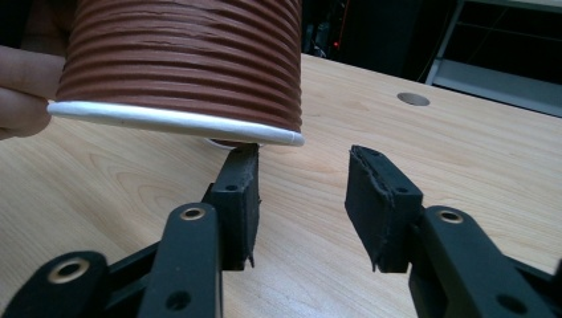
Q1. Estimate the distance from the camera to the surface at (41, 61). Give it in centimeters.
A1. 14.0

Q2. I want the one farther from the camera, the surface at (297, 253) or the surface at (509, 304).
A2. surface at (297, 253)

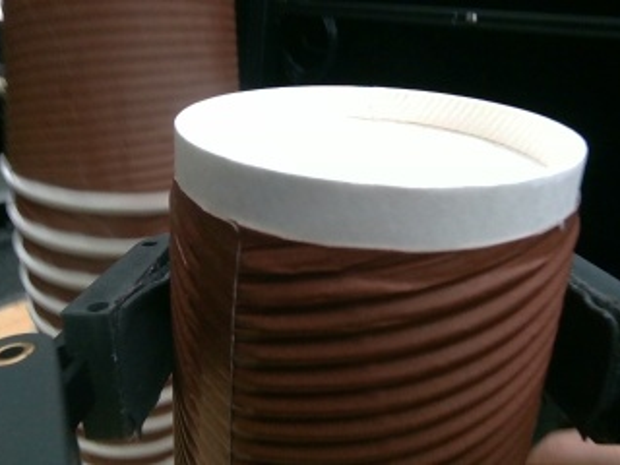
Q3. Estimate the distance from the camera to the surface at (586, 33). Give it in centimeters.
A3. 92.5

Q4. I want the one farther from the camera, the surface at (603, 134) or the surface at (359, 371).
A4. surface at (603, 134)

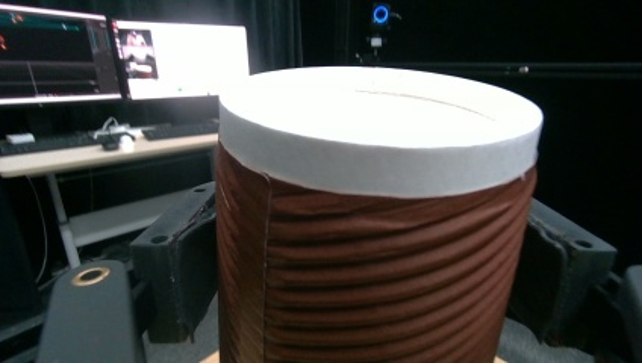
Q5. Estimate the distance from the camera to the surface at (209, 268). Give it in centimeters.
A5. 8.2

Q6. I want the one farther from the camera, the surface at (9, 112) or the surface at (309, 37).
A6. surface at (309, 37)

